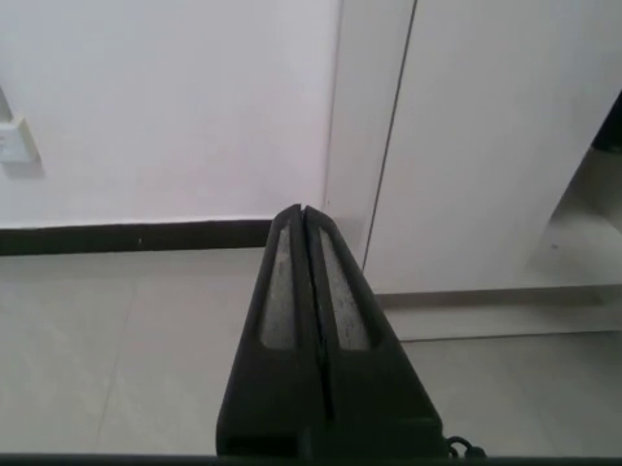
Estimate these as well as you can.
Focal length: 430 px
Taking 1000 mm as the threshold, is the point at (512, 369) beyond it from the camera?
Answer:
Nope
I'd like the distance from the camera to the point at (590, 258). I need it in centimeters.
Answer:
Around 67.4 cm
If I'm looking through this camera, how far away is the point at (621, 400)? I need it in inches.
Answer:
Around 25.6 in
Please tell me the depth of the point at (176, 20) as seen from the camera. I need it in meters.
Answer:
Around 0.551 m
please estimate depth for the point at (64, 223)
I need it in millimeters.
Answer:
Around 696 mm
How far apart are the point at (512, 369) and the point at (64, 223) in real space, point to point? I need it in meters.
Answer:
Around 0.782 m
